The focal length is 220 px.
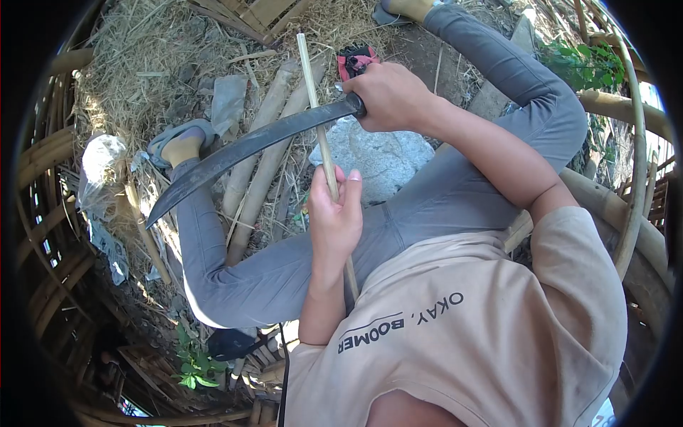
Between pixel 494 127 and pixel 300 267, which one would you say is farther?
pixel 300 267

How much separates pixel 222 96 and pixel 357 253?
1.661ft

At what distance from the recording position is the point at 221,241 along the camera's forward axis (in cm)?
46.4

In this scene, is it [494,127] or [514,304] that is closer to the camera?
[514,304]

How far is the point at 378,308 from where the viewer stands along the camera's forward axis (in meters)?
0.260

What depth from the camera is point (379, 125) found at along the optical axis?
252 mm

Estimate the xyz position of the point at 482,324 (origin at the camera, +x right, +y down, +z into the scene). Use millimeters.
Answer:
(122, 94, 154)

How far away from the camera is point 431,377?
141 millimetres

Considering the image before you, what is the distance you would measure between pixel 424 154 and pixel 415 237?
187 mm

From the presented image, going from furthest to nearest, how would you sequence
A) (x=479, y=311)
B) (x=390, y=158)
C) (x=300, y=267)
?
(x=390, y=158) → (x=300, y=267) → (x=479, y=311)

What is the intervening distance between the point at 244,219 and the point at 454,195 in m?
0.491

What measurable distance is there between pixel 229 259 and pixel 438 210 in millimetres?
562

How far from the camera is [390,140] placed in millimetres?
409

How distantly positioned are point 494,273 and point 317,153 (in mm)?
371

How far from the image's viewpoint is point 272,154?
18.37 inches

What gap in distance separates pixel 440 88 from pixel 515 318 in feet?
1.731

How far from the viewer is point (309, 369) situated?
26.4 cm

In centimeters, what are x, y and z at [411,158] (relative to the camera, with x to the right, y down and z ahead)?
(13.1, -12.6, 42.2)

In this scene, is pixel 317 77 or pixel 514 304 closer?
pixel 514 304

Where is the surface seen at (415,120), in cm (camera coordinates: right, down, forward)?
(8.2, -12.0, 23.5)

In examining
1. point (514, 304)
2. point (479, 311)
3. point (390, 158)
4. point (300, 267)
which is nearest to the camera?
point (514, 304)

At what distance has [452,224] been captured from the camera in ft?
1.048

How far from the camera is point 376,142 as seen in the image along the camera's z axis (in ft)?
1.341
